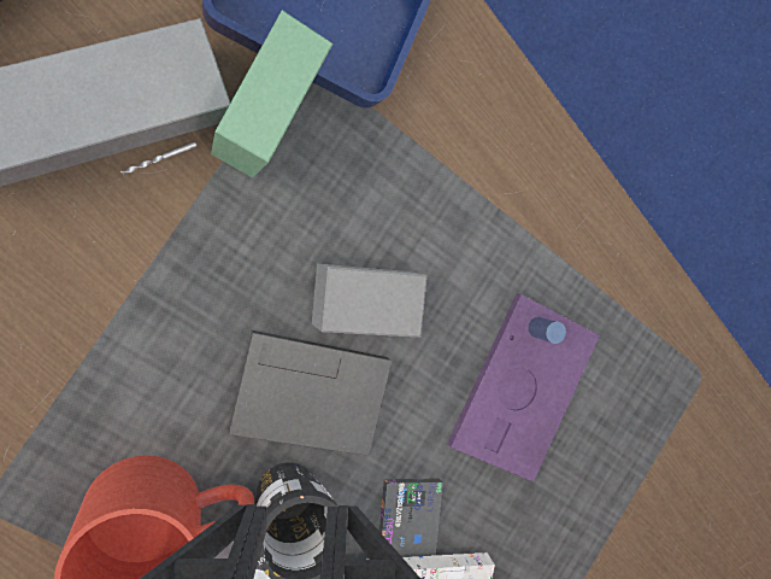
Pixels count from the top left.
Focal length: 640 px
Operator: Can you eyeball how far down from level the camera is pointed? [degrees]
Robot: 73
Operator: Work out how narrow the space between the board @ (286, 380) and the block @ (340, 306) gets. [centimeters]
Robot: 1.3
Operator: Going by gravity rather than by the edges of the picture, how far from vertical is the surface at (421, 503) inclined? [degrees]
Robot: 90
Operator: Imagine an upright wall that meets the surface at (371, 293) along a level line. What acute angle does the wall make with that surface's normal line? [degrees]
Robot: 0
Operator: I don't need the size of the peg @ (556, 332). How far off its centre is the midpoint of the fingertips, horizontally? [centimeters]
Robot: 24.6
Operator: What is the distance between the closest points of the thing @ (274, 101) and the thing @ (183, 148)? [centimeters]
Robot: 1.0
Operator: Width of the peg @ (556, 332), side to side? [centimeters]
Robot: 1.7
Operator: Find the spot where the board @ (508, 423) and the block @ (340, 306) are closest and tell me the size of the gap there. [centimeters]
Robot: 7.5
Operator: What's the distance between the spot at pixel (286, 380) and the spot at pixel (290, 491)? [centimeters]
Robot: 8.0
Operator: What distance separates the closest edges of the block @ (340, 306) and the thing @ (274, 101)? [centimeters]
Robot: 7.6
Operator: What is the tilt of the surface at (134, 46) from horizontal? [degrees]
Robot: 0
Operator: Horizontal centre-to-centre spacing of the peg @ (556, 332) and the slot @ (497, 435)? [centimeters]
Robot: 9.2
